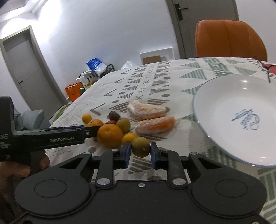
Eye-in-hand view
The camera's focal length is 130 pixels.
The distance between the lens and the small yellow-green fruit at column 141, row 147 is 5.0 inches.
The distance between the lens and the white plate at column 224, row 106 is 7.8 inches.
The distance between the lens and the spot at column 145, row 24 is 52.9 inches.
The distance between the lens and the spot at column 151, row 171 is 6.2 inches.
